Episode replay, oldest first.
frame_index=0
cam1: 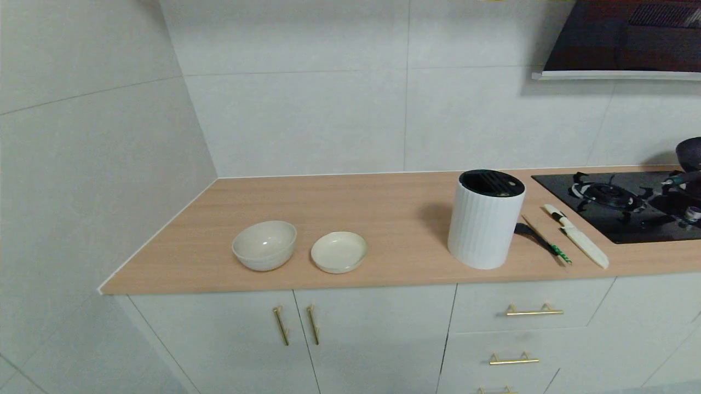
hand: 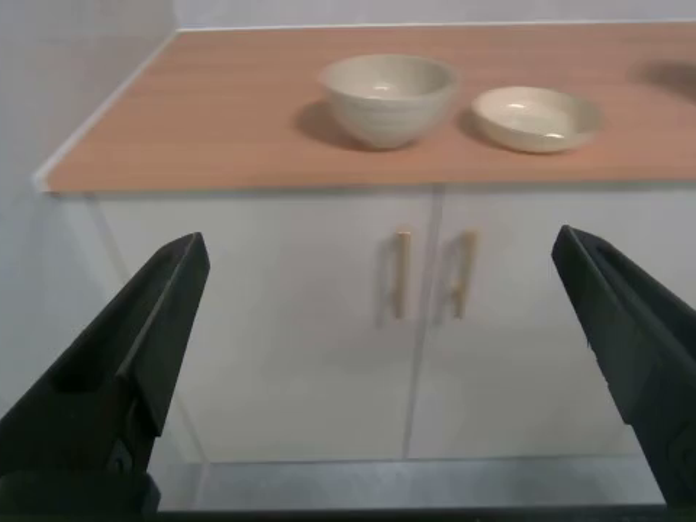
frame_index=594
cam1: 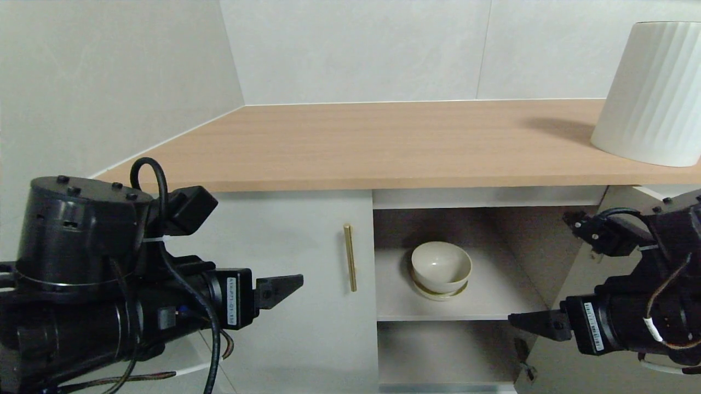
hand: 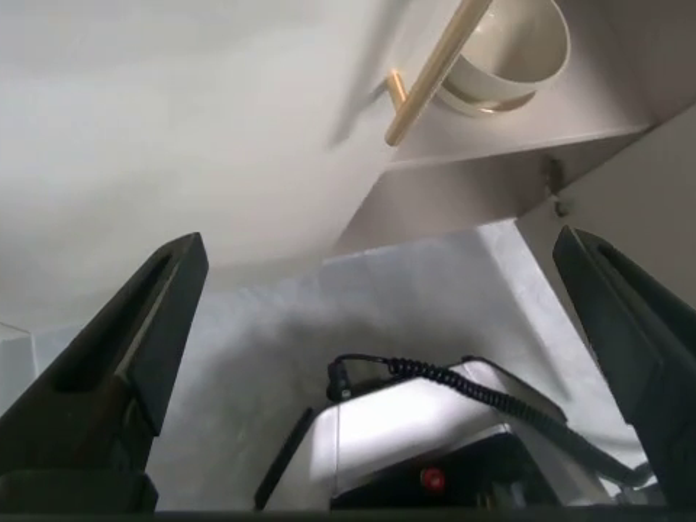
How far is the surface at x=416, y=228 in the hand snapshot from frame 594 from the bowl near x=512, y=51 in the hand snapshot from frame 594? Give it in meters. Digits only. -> 0.295
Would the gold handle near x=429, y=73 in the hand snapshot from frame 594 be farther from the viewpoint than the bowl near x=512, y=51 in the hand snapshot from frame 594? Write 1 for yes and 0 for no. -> 0
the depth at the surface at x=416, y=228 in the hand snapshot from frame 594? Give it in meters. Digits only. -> 0.763
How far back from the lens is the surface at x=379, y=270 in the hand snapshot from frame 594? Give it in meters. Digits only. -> 0.842
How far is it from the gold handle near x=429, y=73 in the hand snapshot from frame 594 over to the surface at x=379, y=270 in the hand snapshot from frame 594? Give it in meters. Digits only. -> 0.610
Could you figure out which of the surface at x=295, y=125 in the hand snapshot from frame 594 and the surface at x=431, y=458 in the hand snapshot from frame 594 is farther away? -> surface at x=431, y=458 in the hand snapshot from frame 594
